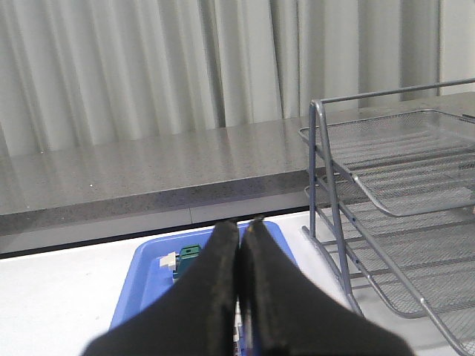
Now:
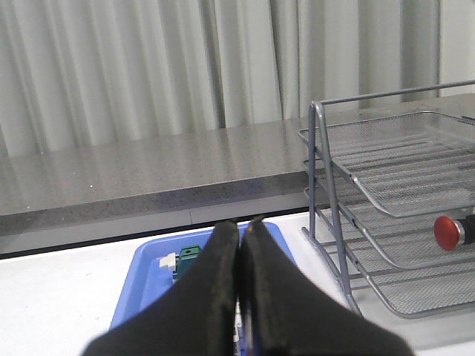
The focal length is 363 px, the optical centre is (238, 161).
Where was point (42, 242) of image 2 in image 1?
[42, 242]
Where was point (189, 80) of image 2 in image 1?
[189, 79]
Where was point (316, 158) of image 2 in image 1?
[316, 157]
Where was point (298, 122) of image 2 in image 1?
[298, 121]
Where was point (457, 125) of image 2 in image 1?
[458, 124]
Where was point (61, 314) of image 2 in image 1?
[61, 313]
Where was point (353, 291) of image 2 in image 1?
[354, 291]
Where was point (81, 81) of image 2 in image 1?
[81, 80]
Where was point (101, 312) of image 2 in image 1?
[101, 312]
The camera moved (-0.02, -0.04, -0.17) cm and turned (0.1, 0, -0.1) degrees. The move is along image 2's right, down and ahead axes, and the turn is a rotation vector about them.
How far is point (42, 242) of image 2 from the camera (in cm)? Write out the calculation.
Same point in image 1: (42, 242)
Lens distortion: small
Corrected for the turn = (42, 242) rotated by (-0.1, 0, 0.1) degrees = (42, 242)
Shift in x = 42 - 42 = 0 px, too small to triangulate
Depth: about 75.3 cm
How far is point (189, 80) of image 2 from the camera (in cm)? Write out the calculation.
Same point in image 1: (189, 79)
Lens distortion: small
Corrected for the turn = (189, 79) rotated by (-0.1, 0, 0.1) degrees = (189, 80)
Shift in x = 189 - 189 = 0 px, too small to triangulate
Depth: about 136.0 cm
